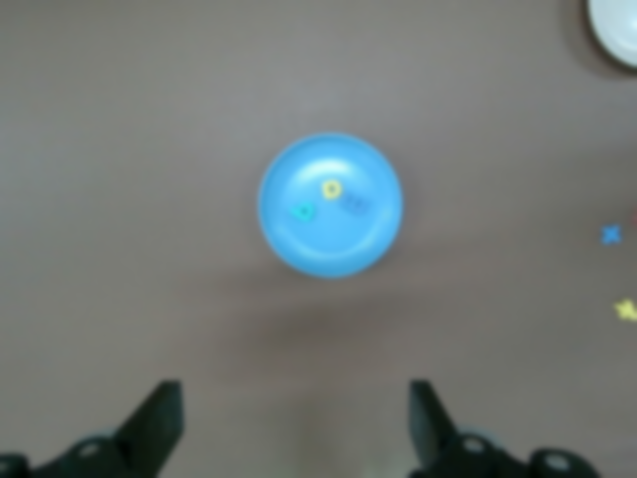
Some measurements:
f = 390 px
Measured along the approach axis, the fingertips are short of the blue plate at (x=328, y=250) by 39.9cm.
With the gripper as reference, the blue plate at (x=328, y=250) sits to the right.
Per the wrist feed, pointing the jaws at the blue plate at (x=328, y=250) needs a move up.
